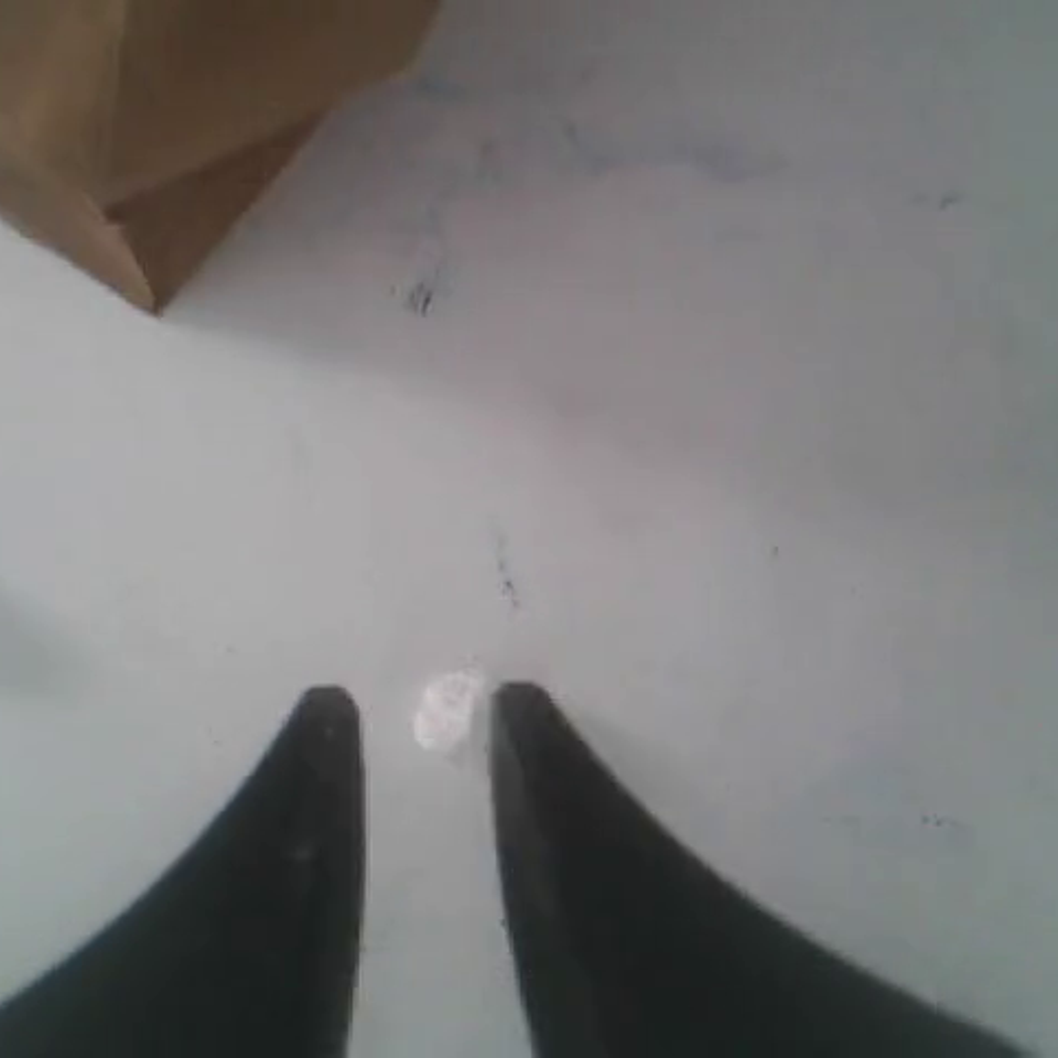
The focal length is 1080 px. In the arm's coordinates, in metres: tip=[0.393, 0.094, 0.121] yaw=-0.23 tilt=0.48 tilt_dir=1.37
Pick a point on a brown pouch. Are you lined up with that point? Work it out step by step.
Brown pouch: pixel (122, 126)
Spot straight below the gripper: (408, 703)
Offset right in the picture: about -0.051 m
Offset up in the picture: about 0.101 m
Picture right, in the arm's axes = (cos(yaw), sin(yaw)) = (cos(-0.23), sin(-0.23)) = (0.974, -0.228)
Picture up, in the arm's axes = (-sin(yaw), cos(yaw)) = (0.228, 0.974)
Move = offset right * picture right + offset up * picture up = -0.051 * (0.974, -0.228) + 0.101 * (0.228, 0.974) = (-0.027, 0.110) m
Goal = tip + move = (0.393, 0.094) + (-0.027, 0.110) = (0.366, 0.204) m
Distance to move = sqrt((-0.027)^2 + 0.110^2) = 0.113 m
Lined up (within 0.02 m)? 0.113 >= 0.02, so no
